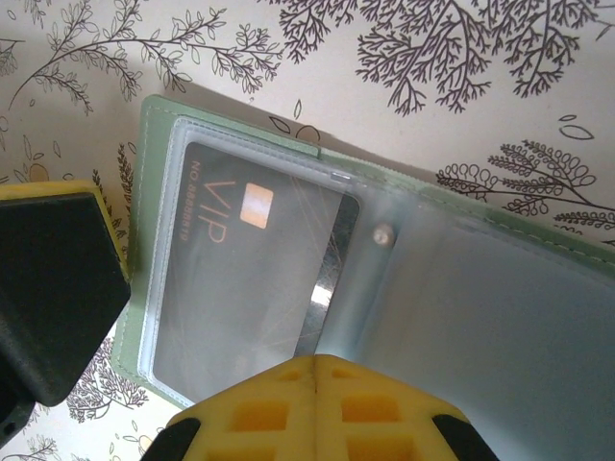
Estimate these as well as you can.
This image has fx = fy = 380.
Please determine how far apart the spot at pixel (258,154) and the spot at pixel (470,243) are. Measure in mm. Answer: about 61 mm
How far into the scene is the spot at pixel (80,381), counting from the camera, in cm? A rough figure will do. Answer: about 17 cm
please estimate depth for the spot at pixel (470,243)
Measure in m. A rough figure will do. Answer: about 0.09 m
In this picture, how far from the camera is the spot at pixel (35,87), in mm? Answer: about 148 mm
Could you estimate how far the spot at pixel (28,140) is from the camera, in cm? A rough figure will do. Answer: about 16 cm
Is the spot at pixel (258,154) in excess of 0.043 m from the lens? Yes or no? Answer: yes
